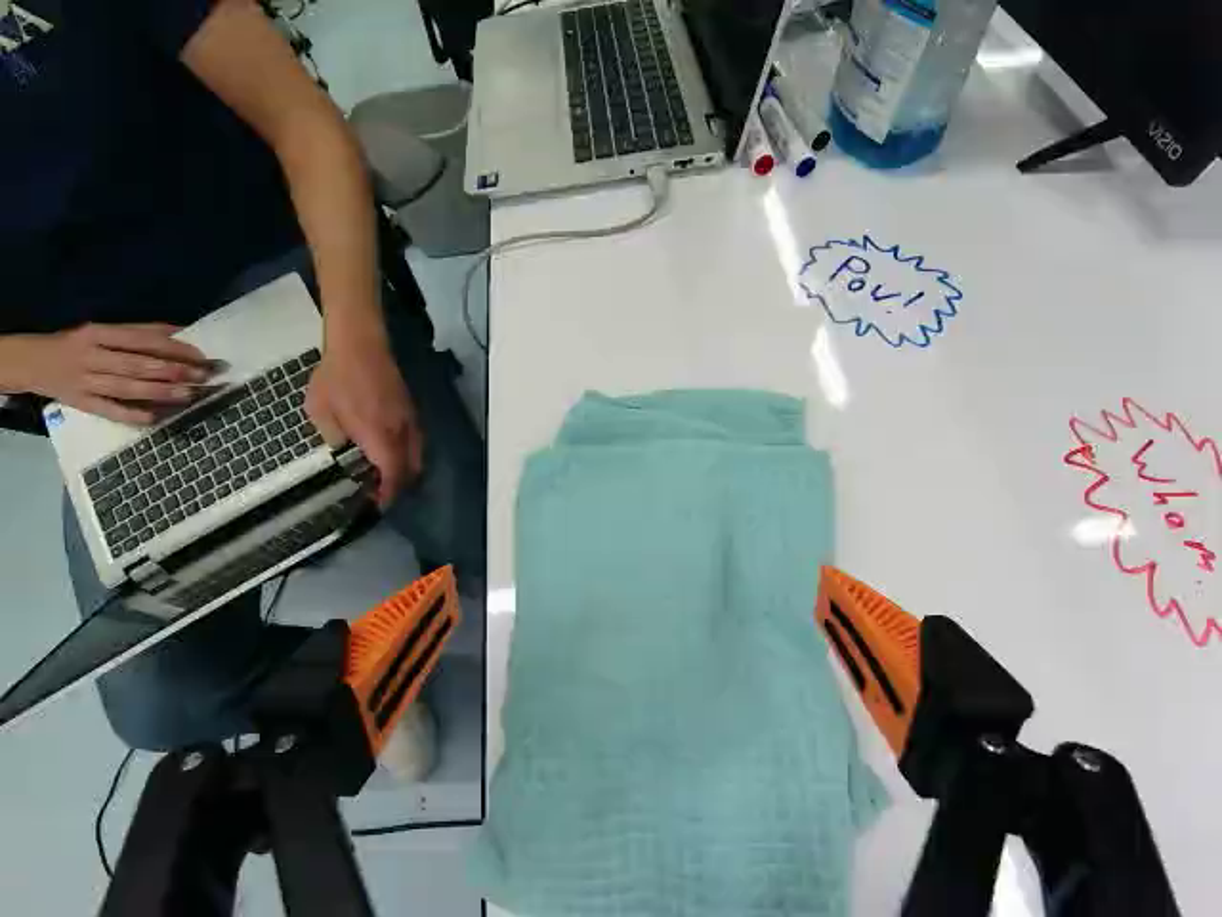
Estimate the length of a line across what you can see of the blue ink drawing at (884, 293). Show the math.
Physical size ≈ 10.8 cm
Edge pixels: (803, 260), (951, 321)
Size in pixels = √((951 - 803)² + (321 - 260)²) = 160 px
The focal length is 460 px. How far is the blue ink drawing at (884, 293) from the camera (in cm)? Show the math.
Depth = focal length · physical size / size in pixels = 460 · 10.8 / 160 = 31.1 cm
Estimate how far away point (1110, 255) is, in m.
0.309
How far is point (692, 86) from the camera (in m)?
0.416
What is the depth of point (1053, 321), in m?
0.292
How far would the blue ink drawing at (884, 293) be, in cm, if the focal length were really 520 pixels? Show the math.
Depth = focal length · physical size / size in pixels = 520 · 10.8 / 160 = 35.1 cm
